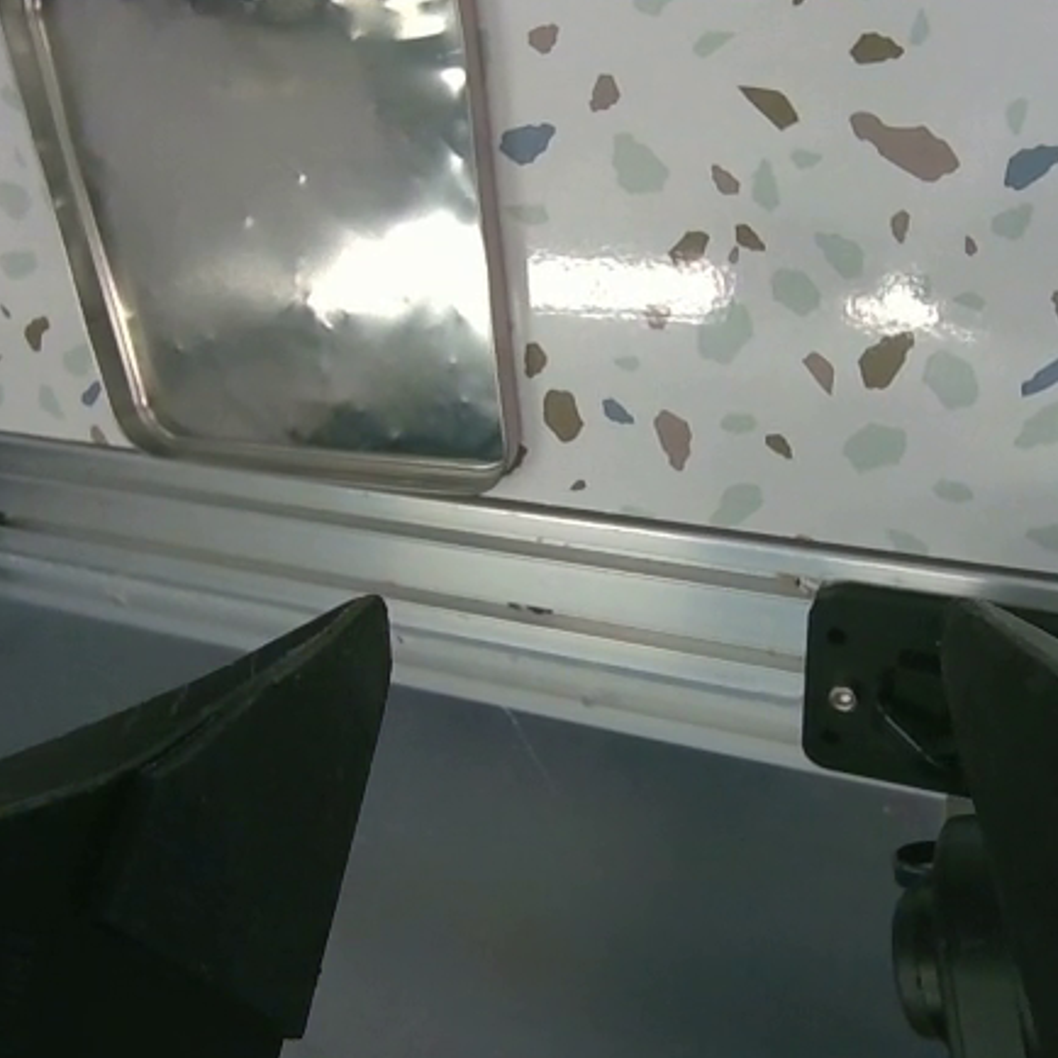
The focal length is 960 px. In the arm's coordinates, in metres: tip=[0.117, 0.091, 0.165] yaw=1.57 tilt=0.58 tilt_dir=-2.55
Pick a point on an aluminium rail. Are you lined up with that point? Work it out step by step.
Aluminium rail: at (605, 576)
Where the gripper would land: (854, 366)
Gap right in the image ≈ -0.084 m
Gap up in the image ≈ -0.086 m
Image right, in the arm's axes = (cos(yaw), sin(yaw)) = (cos(1.57), sin(1.57)) = (0.001, 1.000)
Image up, in the arm's axes = (-sin(yaw), cos(yaw)) = (-1.000, 0.001)
Move = gap right × image right + gap up × image up = -0.084 × (0.001, 1.000) + (-0.086) × (-1.000, 0.001) = (0.086, -0.084) m
Target = tip + move = (0.117, 0.091) + (0.086, -0.084) = (0.203, 0.007) m
Distance to move = √(0.086² + (-0.084)²) = 0.120 m
Lined up (within 0.02 m)? 0.120 ≥ 0.02, so no
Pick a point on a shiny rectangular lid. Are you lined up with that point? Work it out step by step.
Shiny rectangular lid: at (264, 198)
Where the gripper would land: (854, 366)
Gap right in the image ≈ -0.210 m
Gap up in the image ≈ 0.043 m
Image right, in the arm's axes = (cos(yaw), sin(yaw)) = (cos(1.57), sin(1.57)) = (0.001, 1.000)
Image up, in the arm's axes = (-sin(yaw), cos(yaw)) = (-1.000, 0.001)
Move = gap right × image right + gap up × image up = -0.210 × (0.001, 1.000) + 0.043 × (-1.000, 0.001) = (-0.043, -0.210) m
Target = tip + move = (0.117, 0.091) + (-0.043, -0.210) = (0.074, -0.119) m
Distance to move = √((-0.043)² + (-0.210)²) = 0.214 m
Lined up (within 0.02 m)? 0.214 ≥ 0.02, so no
